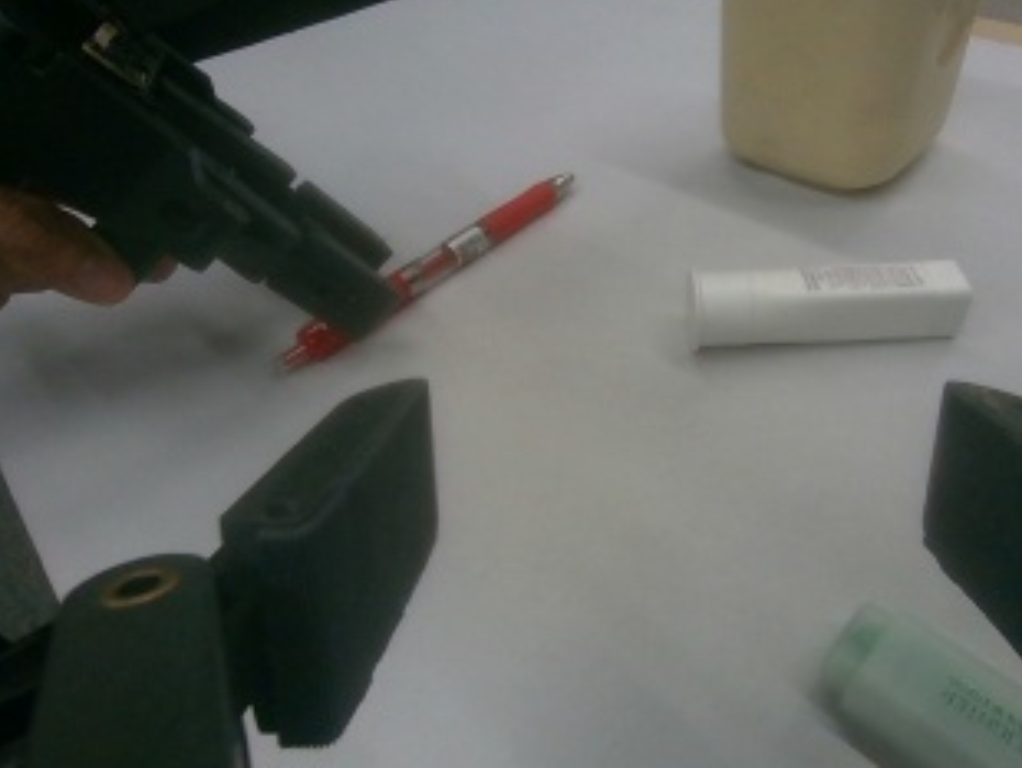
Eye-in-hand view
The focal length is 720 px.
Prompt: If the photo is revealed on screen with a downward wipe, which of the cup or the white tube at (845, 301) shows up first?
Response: the cup

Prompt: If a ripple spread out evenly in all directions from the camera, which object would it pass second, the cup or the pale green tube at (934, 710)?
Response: the cup

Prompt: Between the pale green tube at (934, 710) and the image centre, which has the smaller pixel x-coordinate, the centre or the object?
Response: the centre

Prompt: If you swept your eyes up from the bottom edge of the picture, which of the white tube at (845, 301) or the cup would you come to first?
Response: the white tube

